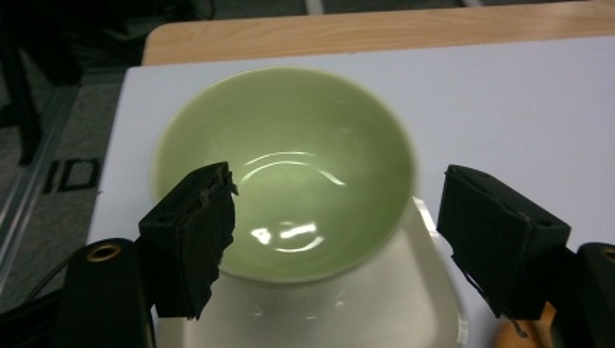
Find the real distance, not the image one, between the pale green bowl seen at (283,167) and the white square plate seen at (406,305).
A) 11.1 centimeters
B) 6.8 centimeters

A

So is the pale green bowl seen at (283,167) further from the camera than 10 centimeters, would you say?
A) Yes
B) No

A

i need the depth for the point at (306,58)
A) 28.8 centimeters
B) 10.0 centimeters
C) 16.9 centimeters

A

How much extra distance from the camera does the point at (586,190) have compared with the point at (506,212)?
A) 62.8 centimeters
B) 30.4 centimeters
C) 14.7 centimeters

C

